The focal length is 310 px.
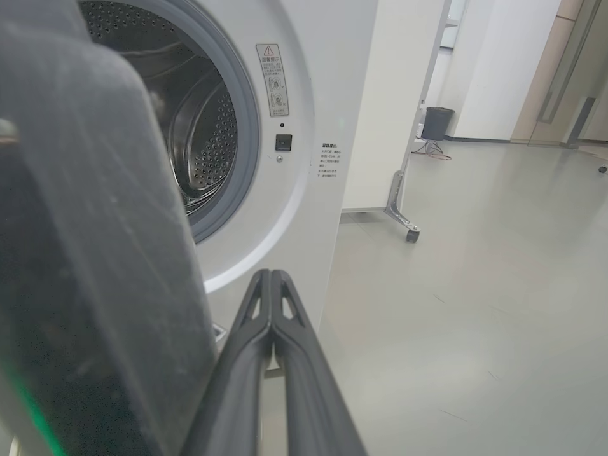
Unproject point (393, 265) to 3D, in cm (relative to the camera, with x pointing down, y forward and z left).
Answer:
(13.0, 111.2, -30.2)

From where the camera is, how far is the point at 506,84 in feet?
10.078

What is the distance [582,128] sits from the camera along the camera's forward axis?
11.431 feet

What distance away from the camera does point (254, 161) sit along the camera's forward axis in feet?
1.440

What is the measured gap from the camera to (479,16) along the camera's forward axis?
2827mm

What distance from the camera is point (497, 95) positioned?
311.5 cm

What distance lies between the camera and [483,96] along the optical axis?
10.141 feet

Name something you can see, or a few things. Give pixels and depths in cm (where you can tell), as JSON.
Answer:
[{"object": "drum", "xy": [194, 126]}, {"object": "warning sticker", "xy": [272, 77], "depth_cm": 39.2}]

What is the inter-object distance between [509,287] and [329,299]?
621 millimetres

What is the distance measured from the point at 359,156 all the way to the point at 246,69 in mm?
904

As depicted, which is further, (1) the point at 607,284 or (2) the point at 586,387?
(1) the point at 607,284

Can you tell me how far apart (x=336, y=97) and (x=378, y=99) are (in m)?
0.814

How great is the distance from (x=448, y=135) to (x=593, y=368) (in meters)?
2.915

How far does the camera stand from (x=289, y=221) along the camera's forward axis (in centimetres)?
48.2

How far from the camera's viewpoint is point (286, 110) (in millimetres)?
420

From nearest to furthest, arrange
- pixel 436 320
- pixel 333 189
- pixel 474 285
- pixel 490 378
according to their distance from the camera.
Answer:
pixel 333 189 < pixel 490 378 < pixel 436 320 < pixel 474 285

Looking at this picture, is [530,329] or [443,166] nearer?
[530,329]

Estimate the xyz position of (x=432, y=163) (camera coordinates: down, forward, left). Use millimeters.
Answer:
(-470, 2429, -931)
